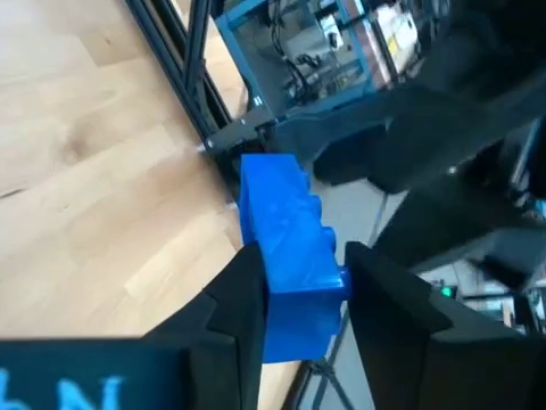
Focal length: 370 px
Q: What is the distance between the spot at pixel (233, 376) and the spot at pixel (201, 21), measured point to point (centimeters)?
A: 54.1
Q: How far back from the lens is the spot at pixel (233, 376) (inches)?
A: 2.4
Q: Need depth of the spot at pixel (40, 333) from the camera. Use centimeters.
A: 35.0
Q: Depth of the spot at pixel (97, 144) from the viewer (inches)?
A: 17.6
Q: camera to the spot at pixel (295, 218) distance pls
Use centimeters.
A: 11.9
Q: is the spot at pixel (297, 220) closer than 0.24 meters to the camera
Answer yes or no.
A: Yes
